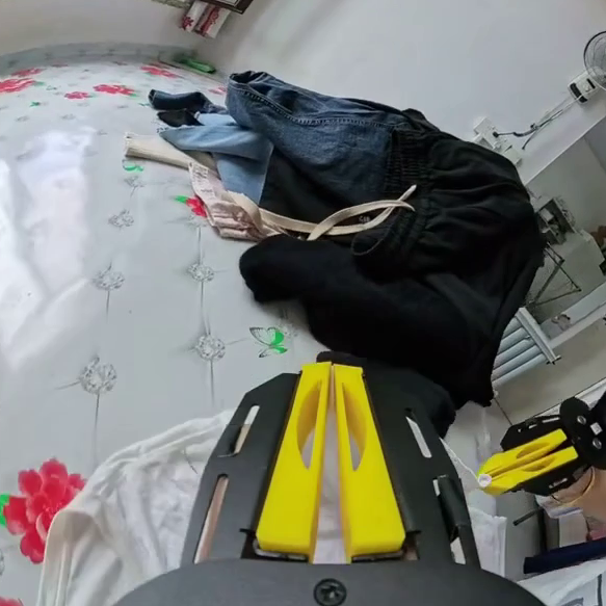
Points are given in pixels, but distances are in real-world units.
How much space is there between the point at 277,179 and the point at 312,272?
22.4cm

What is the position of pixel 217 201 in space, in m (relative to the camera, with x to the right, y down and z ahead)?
(-0.129, -0.157, 0.431)

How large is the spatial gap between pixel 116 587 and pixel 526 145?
2.000m

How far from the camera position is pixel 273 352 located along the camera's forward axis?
32.8 centimetres

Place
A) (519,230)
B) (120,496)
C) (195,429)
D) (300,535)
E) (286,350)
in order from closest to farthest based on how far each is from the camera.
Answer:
(300,535), (120,496), (195,429), (286,350), (519,230)

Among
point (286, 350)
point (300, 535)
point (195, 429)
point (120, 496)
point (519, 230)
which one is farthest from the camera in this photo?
point (519, 230)

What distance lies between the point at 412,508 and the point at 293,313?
0.336m

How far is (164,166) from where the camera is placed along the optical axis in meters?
0.480

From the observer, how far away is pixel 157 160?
483 millimetres

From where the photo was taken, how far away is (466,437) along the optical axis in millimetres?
404

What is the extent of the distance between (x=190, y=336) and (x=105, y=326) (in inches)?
3.39

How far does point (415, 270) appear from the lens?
0.400 meters

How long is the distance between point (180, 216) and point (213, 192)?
8.8cm

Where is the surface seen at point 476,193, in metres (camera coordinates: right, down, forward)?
(0.296, -0.208, 0.450)

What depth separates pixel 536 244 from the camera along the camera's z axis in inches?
17.99

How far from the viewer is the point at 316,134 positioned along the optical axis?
48.9 cm

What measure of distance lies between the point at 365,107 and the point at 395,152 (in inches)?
4.82

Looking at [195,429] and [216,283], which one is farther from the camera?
[216,283]

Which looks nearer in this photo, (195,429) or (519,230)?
(195,429)

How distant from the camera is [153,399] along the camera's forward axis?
225 millimetres

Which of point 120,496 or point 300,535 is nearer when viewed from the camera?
point 300,535

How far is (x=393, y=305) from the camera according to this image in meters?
0.348

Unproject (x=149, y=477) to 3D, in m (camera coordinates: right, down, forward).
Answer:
(-0.120, 0.122, 0.176)
